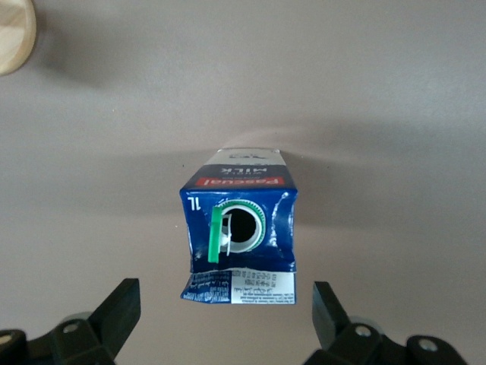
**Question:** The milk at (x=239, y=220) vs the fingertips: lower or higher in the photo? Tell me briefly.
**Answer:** The milk at (x=239, y=220) is higher in the photo.

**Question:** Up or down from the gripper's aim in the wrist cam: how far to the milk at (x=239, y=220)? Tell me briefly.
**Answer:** Shift 40 mm up to line up.

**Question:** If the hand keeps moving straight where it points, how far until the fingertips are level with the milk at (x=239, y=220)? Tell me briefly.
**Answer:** Roughly 17 mm ahead of the tips.

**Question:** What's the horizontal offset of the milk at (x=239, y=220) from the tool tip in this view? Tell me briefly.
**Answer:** Around 7 mm to the right.

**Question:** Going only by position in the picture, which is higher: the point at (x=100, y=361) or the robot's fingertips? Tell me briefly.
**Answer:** In the picture, the robot's fingertips appear higher than the point at (x=100, y=361).

